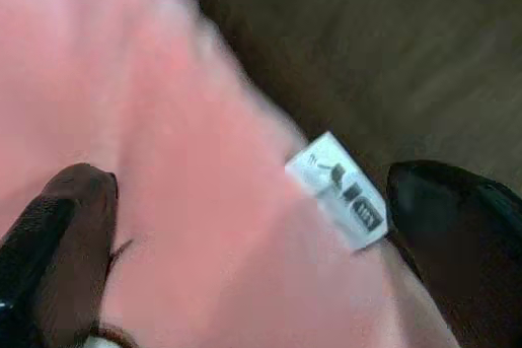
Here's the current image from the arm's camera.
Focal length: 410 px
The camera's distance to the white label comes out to 109 mm.
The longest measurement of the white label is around 30 mm.
